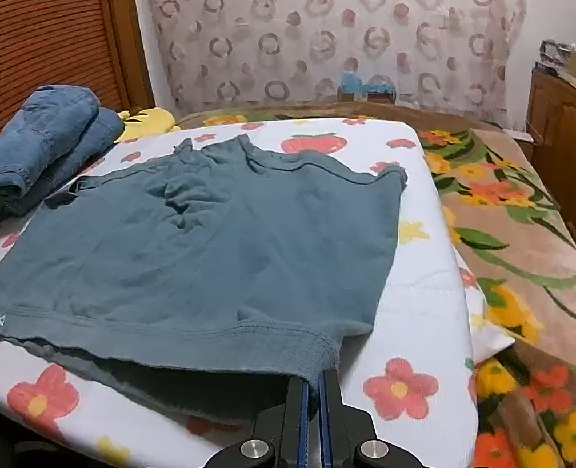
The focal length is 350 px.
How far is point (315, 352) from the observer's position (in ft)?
0.434

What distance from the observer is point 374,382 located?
16.5 centimetres

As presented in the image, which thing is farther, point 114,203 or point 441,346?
point 114,203

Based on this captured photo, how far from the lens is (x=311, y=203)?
0.986 ft

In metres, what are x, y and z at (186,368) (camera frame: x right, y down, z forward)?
(-0.049, 0.062, 0.154)

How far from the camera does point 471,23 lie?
155.9 cm

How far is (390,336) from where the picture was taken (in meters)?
0.187

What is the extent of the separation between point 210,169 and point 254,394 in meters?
0.273

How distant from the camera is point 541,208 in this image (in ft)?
2.462

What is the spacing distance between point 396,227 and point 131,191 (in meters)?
0.285

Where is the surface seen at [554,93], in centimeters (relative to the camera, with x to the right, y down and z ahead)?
(135.2, -81.9, 138.2)

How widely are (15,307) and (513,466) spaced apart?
563 millimetres

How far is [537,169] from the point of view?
1671mm

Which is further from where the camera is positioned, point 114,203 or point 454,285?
point 114,203

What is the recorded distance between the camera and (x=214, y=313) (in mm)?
209

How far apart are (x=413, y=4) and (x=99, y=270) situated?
2.092m

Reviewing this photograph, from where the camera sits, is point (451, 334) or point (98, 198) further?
point (98, 198)

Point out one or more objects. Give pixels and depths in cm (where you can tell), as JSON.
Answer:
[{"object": "flowered blanket", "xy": [544, 313], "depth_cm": 47.7}, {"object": "slatted wooden doors", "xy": [1, 33]}]
